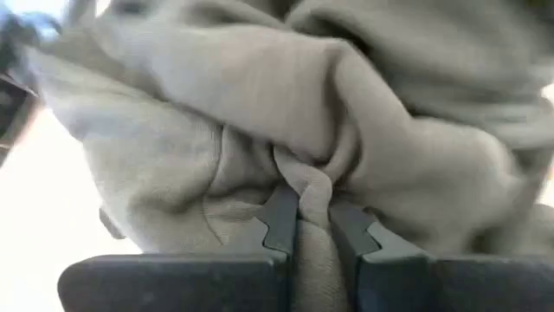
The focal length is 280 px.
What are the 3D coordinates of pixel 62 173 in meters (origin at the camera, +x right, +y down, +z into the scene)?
(-0.148, 0.012, 0.194)

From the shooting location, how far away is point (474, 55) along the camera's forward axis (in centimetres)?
10.2

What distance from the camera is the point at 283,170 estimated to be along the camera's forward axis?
0.302 feet

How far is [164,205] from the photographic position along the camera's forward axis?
9.3 centimetres

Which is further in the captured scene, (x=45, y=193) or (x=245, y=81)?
(x=45, y=193)

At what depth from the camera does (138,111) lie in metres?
0.103

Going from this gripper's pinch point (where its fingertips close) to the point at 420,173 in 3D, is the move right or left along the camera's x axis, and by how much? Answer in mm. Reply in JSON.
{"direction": "right", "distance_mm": 36}

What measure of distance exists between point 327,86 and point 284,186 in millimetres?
37

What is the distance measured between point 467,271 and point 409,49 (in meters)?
0.085

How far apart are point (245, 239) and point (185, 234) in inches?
1.48

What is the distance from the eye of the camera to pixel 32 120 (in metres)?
0.198

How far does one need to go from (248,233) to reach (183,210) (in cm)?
3.8

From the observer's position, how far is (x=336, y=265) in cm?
7.5

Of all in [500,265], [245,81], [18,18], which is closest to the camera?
[500,265]

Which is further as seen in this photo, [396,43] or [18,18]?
[18,18]

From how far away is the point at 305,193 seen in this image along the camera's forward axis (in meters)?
0.084

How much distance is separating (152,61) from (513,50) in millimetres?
135

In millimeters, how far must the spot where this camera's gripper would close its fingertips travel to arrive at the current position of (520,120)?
94

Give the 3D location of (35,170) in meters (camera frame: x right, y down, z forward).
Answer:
(-0.167, 0.010, 0.194)

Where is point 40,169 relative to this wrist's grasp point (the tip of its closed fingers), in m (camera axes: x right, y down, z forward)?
(-0.175, -0.010, 0.085)

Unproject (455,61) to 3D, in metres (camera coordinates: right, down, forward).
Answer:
(0.065, -0.034, 0.100)

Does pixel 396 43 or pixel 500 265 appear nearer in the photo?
pixel 500 265

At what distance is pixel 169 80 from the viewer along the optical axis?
101 mm

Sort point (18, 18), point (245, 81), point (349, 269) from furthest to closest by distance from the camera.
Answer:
point (18, 18), point (245, 81), point (349, 269)

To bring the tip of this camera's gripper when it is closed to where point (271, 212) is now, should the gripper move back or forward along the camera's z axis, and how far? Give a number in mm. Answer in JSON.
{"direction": "back", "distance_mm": 31}

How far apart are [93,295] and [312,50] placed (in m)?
0.079

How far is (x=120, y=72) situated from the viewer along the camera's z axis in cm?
11.4
